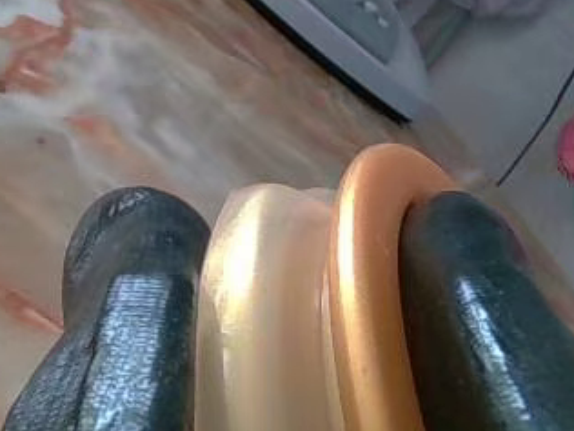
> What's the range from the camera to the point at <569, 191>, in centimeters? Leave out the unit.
86.2
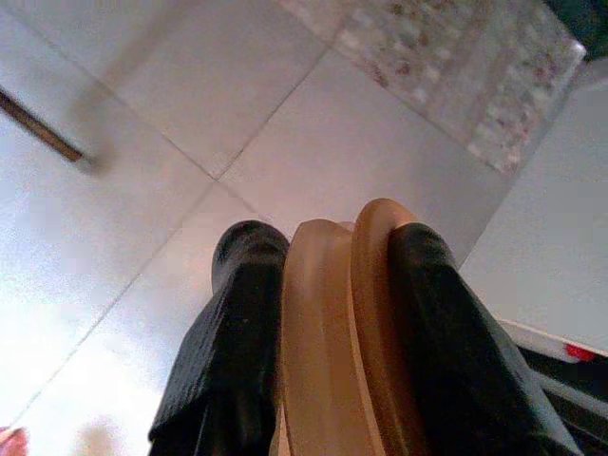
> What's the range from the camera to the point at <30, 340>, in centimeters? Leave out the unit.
57.0
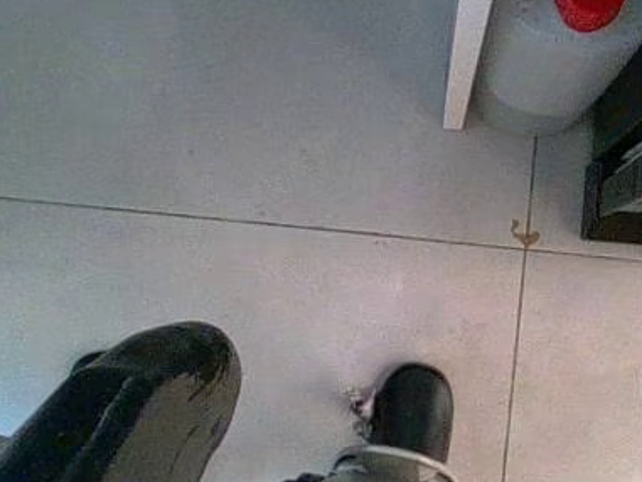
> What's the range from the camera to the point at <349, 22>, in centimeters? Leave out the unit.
65.2
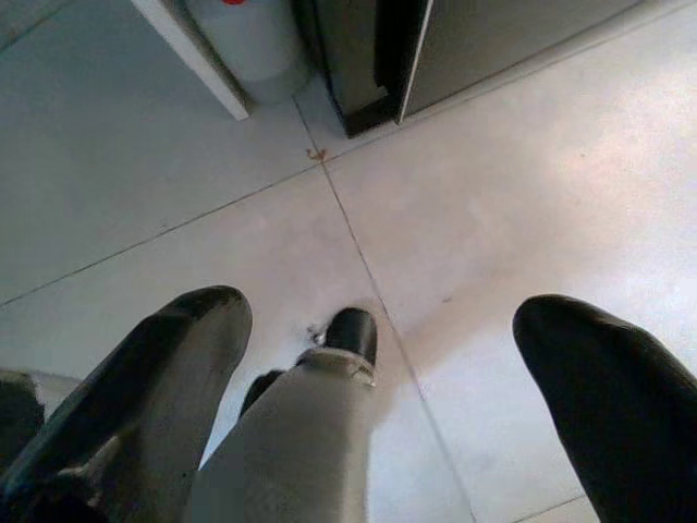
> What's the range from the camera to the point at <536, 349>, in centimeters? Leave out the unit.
9.7
